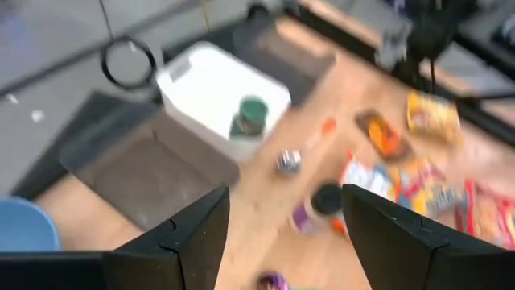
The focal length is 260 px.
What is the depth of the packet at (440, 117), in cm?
57.2
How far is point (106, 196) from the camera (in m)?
0.370
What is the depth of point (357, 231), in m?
0.092
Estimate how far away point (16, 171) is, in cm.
115.6
